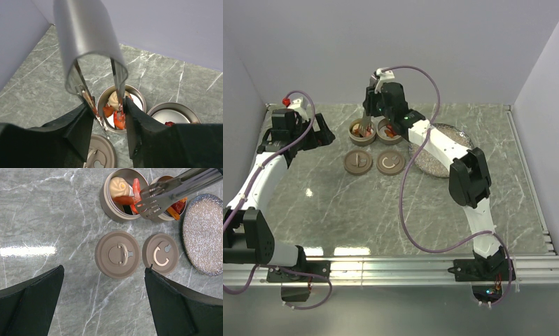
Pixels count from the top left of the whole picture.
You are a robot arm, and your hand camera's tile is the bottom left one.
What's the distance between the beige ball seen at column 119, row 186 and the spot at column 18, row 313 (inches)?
12.3 inches
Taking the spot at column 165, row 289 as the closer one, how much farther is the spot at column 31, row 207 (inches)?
7.7 inches
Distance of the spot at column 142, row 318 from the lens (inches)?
14.9 inches
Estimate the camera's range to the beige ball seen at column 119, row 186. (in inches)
12.6 inches
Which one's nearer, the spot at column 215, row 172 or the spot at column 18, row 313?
the spot at column 18, row 313
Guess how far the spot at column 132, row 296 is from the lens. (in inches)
14.6 inches
